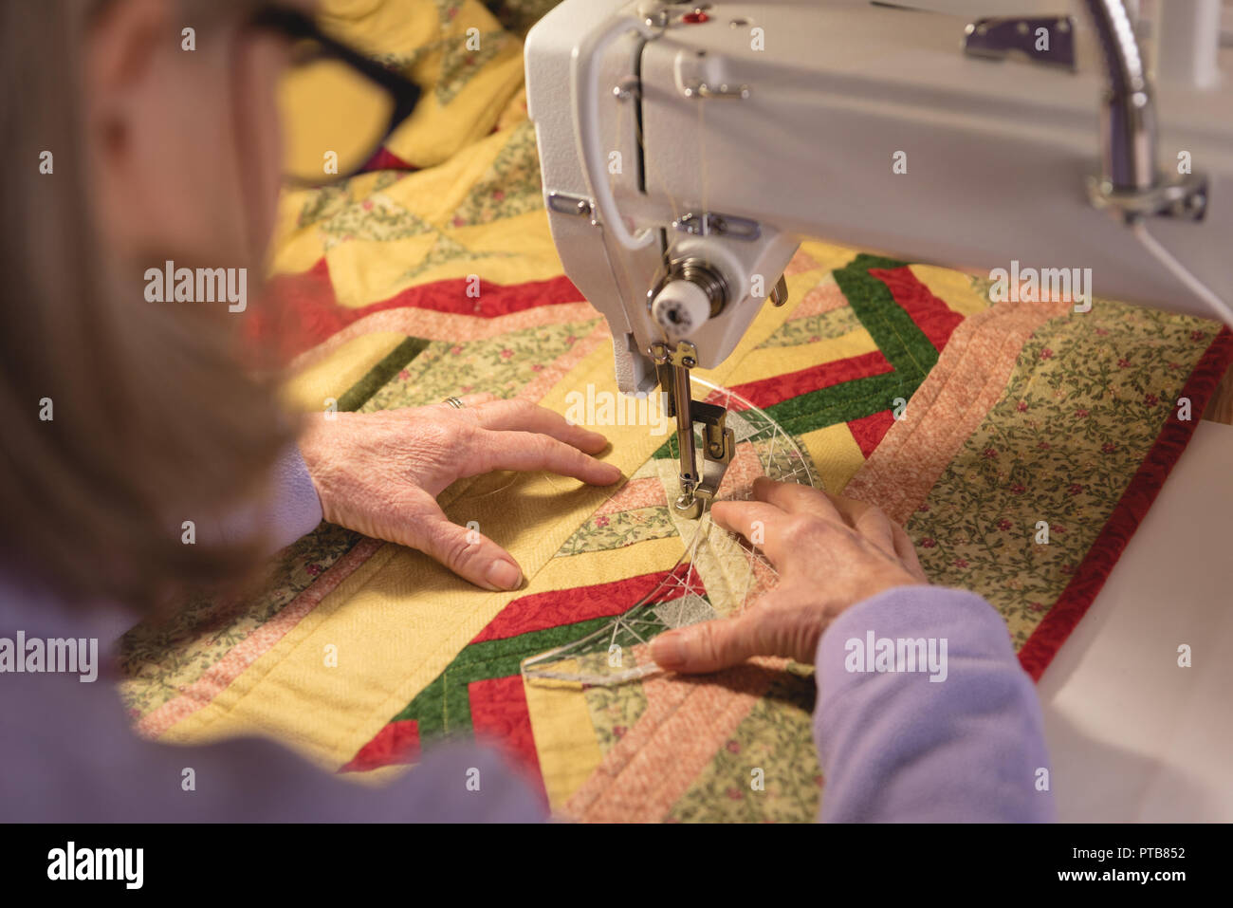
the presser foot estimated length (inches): 3.1
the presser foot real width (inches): 0.9
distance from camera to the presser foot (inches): 31.7
